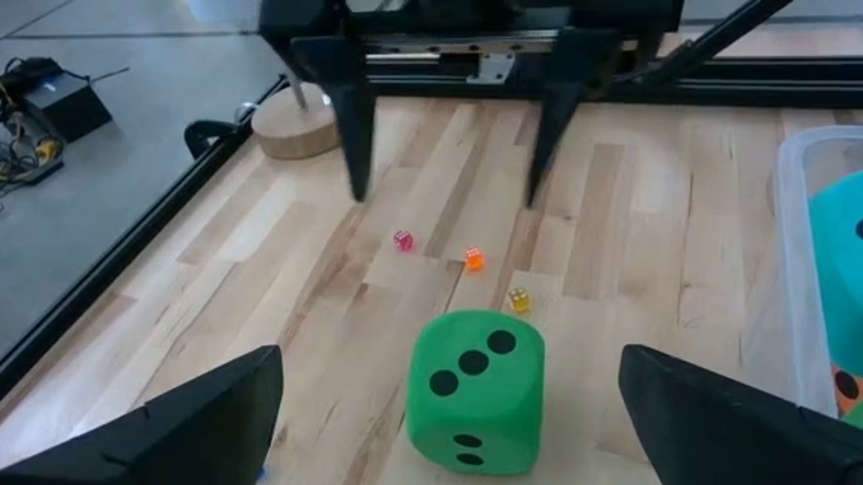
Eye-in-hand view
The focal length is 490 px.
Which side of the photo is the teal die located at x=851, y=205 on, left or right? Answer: right
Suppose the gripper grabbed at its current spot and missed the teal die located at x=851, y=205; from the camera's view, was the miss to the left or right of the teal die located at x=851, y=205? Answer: left
